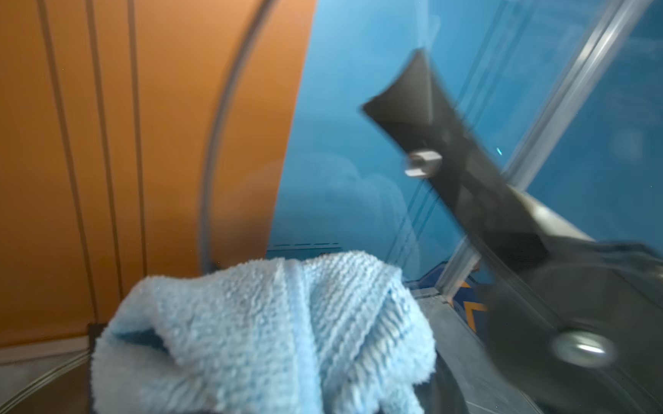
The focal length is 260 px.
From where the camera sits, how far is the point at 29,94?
0.253 metres

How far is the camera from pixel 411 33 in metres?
0.400

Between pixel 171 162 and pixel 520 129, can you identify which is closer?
pixel 171 162

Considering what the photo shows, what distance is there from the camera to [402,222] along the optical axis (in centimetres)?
62.4

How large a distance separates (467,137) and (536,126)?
66.4cm

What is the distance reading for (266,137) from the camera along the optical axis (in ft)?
1.264

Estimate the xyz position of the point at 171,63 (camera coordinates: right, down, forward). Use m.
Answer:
(-0.193, -0.162, 0.292)

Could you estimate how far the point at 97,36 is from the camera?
0.254 m

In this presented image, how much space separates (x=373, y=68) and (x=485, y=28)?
0.222 m

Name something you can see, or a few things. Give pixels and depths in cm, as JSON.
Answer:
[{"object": "cloth", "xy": [264, 342], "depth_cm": 5.9}]

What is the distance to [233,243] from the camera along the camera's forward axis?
459 mm

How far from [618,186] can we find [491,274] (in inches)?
25.12

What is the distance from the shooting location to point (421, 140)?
0.452 ft

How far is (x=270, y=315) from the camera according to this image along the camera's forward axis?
0.063 meters

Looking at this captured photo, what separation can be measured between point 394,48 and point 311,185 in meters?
0.247

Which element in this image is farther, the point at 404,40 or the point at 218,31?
the point at 404,40

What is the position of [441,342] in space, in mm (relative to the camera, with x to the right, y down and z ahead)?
(262, 306, 642)

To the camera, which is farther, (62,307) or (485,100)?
(485,100)
